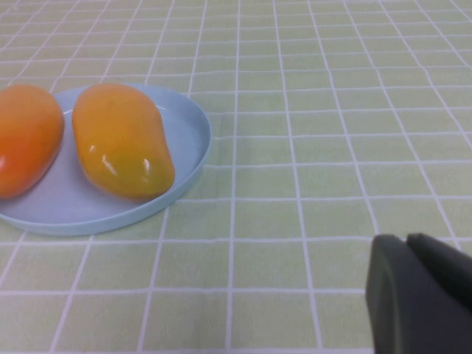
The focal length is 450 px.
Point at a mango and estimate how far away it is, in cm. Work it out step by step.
Position in the image: (123, 154)
Edge pixels: (78, 153), (163, 131)
Size in pixels = √((163 − 78)² + (153 − 131)²) = 88 px
Physical size ≈ 6.7 cm
Depth = focal length × physical size / size in pixels = 450 × 6.7 / 88 = 34.3 cm
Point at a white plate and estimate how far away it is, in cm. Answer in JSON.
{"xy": [63, 206], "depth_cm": 34.5}
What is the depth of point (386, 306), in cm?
10.4
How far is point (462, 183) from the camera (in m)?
0.354
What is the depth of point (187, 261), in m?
0.302
